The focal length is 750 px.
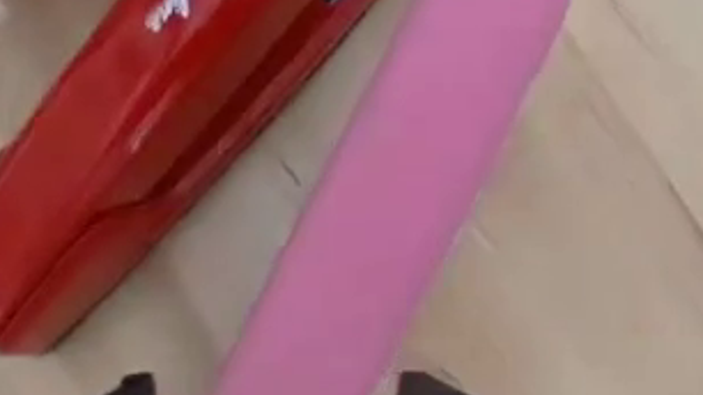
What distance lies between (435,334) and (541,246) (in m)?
0.039

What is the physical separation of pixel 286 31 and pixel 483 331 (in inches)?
4.04

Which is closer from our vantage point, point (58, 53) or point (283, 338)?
point (283, 338)

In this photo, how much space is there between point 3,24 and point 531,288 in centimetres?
19.0

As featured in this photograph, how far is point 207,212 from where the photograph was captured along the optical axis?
232 mm

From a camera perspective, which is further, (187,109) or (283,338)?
(187,109)

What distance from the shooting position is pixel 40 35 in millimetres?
243

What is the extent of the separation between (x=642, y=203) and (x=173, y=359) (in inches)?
5.68

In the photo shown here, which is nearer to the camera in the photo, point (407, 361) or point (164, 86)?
point (164, 86)

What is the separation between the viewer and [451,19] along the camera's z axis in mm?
157

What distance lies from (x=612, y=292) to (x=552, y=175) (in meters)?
0.037

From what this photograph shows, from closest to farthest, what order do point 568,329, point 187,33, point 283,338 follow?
point 283,338 → point 187,33 → point 568,329

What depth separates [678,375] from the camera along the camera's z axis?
8.73 inches

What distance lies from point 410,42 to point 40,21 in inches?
5.70

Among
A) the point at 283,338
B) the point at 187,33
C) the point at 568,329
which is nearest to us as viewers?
the point at 283,338

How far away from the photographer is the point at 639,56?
0.232m

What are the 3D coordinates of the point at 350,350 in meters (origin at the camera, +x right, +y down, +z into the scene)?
(-0.001, 0.032, 0.154)

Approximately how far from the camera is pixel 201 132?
0.677ft

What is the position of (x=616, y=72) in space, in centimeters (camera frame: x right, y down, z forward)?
(7.3, -3.4, 23.2)

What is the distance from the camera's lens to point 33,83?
24.1 centimetres

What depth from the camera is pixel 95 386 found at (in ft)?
0.759

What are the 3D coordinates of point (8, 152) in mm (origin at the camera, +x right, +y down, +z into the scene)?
(-91, -12, 188)

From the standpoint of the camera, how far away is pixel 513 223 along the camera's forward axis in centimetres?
22.7
